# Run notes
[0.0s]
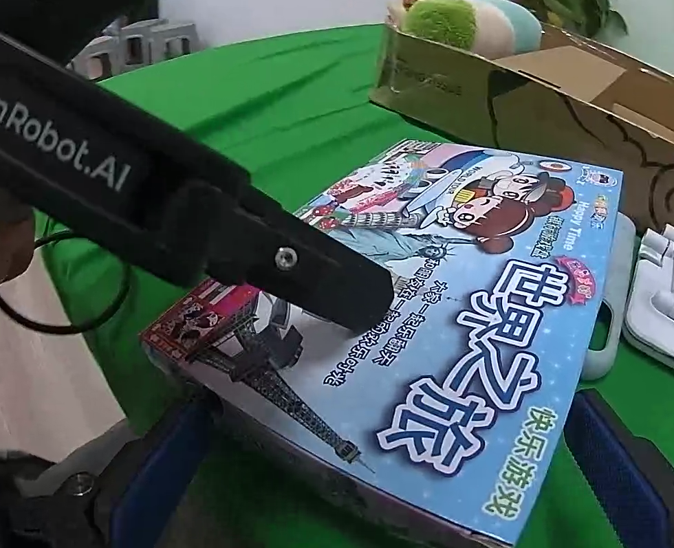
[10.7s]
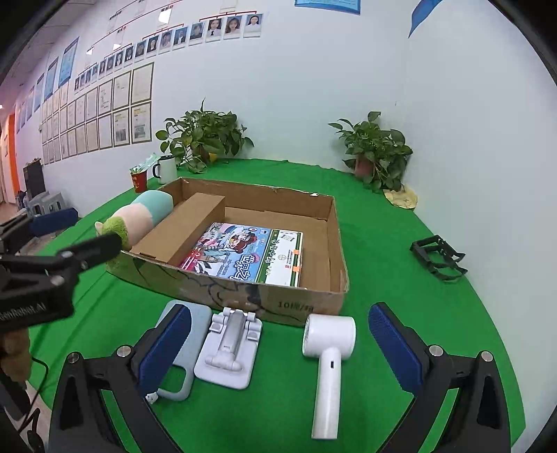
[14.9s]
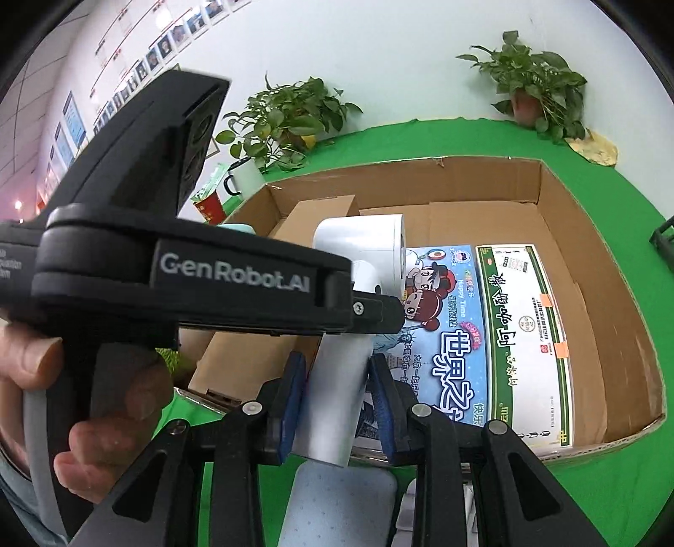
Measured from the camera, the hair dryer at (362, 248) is 14 cm away.
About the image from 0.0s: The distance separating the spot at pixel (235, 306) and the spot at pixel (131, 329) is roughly 8 cm.
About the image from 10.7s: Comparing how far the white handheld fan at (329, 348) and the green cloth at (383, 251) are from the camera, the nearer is the white handheld fan.
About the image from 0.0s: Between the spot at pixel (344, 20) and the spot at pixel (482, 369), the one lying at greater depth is the spot at pixel (344, 20).
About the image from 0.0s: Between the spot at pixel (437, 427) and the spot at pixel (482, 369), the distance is 2 cm.
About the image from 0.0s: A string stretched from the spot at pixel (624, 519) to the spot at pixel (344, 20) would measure 214 cm.
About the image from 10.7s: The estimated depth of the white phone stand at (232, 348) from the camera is 24 cm.
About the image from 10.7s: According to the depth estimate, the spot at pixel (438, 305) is 34 cm from the camera.
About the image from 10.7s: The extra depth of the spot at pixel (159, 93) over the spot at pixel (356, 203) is 37 cm.
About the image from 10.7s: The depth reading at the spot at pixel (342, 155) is 124 cm.
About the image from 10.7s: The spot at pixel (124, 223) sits 31 cm from the camera.
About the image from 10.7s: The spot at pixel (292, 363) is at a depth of 25 cm.
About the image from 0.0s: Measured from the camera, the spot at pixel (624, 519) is 7 cm away.
